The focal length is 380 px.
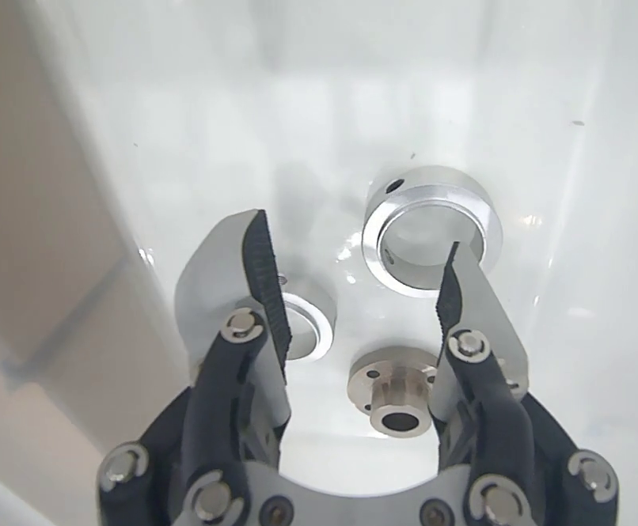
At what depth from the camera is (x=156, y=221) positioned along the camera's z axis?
16.2 centimetres

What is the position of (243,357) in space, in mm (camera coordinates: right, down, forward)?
(-17, 21, 87)

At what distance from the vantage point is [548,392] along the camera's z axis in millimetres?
187

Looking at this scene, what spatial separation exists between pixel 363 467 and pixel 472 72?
250 millimetres

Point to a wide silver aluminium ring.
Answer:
(433, 186)

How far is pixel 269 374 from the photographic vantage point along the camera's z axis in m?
0.091

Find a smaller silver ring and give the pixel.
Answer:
(312,323)

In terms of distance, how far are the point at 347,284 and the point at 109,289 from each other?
99 mm

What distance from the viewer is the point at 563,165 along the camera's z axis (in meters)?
0.120

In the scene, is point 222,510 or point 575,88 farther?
point 575,88

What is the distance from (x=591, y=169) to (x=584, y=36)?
0.043 m

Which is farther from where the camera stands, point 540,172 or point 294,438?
point 294,438

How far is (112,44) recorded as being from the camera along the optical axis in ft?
0.401

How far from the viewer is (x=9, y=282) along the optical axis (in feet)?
0.391

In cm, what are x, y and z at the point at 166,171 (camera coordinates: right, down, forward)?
(-5.8, -3.5, 14.7)

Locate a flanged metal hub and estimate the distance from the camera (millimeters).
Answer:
[396, 395], 176 millimeters

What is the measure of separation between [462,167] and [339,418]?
168mm

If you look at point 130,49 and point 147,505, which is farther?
point 130,49

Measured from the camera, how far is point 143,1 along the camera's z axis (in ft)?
0.372

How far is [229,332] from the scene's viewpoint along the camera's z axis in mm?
93
